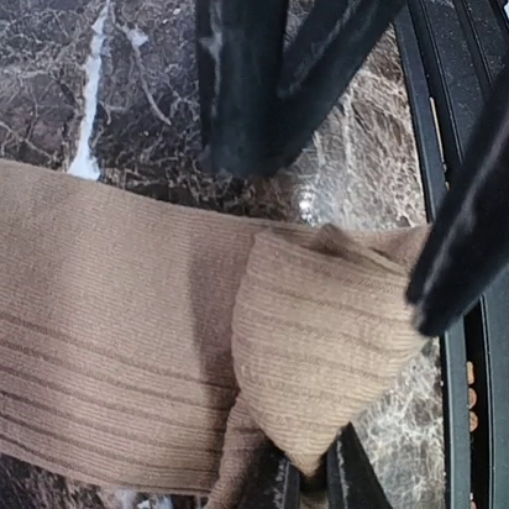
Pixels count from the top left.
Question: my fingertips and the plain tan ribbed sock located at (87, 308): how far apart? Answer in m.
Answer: About 0.064m.

